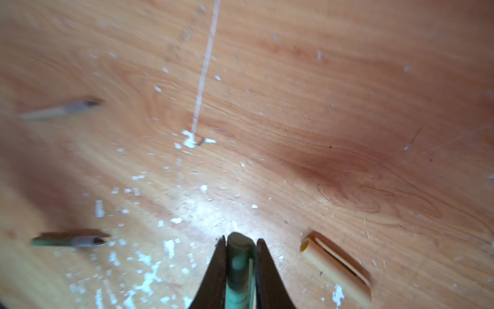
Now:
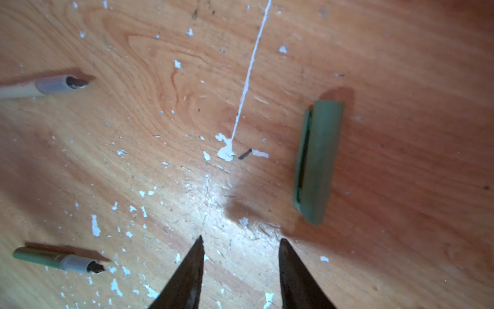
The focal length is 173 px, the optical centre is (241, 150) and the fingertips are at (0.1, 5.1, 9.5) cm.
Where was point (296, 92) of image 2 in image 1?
[227, 101]
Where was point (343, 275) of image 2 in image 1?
[266, 216]
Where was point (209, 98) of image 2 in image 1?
[178, 108]
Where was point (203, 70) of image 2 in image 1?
[173, 92]
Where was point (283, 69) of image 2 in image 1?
[219, 88]
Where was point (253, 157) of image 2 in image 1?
[206, 143]
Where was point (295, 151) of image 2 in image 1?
[230, 136]
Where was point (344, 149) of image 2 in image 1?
[256, 133]
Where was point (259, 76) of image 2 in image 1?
[206, 93]
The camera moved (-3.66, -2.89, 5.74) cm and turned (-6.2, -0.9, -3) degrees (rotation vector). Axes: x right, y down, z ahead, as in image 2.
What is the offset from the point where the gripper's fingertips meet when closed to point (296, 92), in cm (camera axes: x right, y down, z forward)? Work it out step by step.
Same point in image 1: (227, 101)
Lens distortion: small
Without the rotation = (227, 101) rotated by (6.2, 0.9, 3) degrees = (232, 79)
Disparity in x = 232 − 296 = -64 px
Pixels from centre = 232 − 241 = -9 px
Depth = (focal length × move right − pixels from centre × move ahead) / disparity = (173 × (-3.66) − (-9) × 5.74) / (-64) = (-633.18 − (-51.66)) / (-64) = -581.52 / (-64) = 9.1 cm
Right of the camera ≈ 2.9 cm
Down from the camera ≈ -2.8 cm
From the fingertips = (right, down, depth) − fingertips = (2.9, -2.8, 9.1) − (0.1, 5.1, 9.5) = (2.8, -7.9, -0.4) cm
Would the fingertips close on that exact spot? no
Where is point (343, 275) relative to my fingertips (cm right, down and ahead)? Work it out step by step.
Same point in image 1: (266, 216)
Lens distortion: small
Without the rotation = (266, 216) rotated by (6.2, 0.9, 3) degrees = (265, 197)
Disparity in x = 265 − 343 = -78 px
Pixels from centre = 265 − 241 = 24 px
Depth = (focal length × move right − pixels from centre × move ahead) / disparity = (173 × (-3.66) − 24 × 5.74) / (-78) = (-633.18 − 137.76) / (-78) = -770.94 / (-78) = 9.9 cm
Right of the camera ≈ 5.8 cm
Down from the camera ≈ 6.7 cm
From the fingertips = (right, down, depth) − fingertips = (5.8, 6.7, 9.9) − (0.1, 5.1, 9.5) = (5.7, 1.6, 0.4) cm
Would the fingertips close on that exact spot? no
